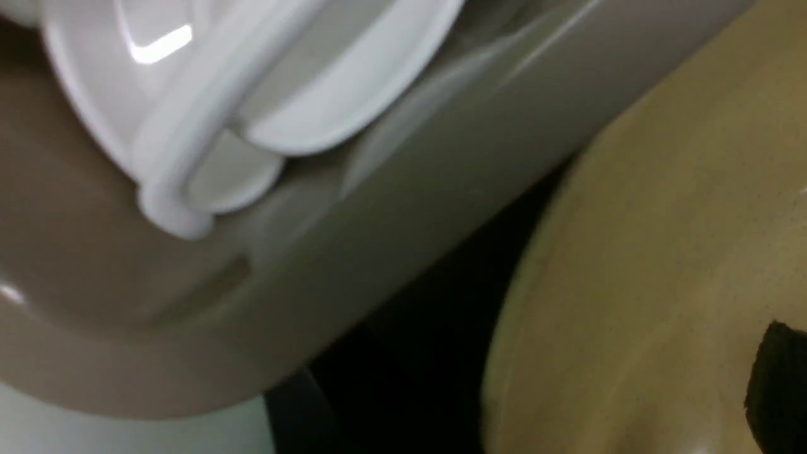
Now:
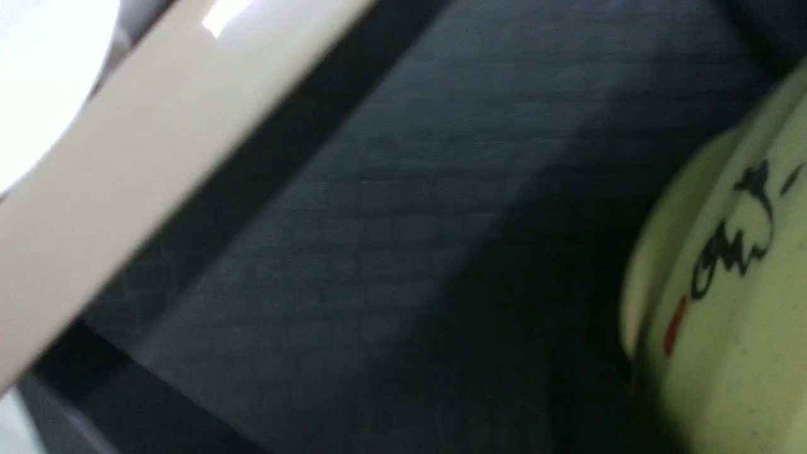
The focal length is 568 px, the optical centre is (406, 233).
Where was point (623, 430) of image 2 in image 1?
on the gripper
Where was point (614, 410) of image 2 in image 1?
on the gripper
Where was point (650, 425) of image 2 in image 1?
on the gripper
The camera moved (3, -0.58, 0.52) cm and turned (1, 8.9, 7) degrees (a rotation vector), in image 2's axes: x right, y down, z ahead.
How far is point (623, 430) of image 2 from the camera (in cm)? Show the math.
Match in image 1: it moves with the camera, so can't triangulate
Depth ≈ 8.0 cm
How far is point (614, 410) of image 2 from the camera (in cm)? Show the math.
Match in image 1: it moves with the camera, so can't triangulate
Depth ≈ 8.5 cm
